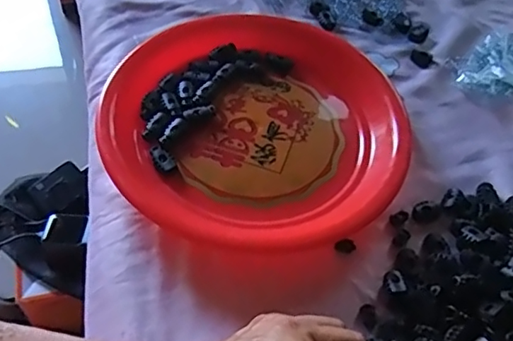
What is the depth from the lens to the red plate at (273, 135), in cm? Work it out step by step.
Edge pixels: (95, 131), (411, 131)
True span parallel to the image plane ≈ 28.3 cm
Apparent span = 411 - 95 = 316 px
Focal length ≈ 560 px
Distance = focal length × true span / apparent span = 560 × 28.3 / 316 = 50.2 cm
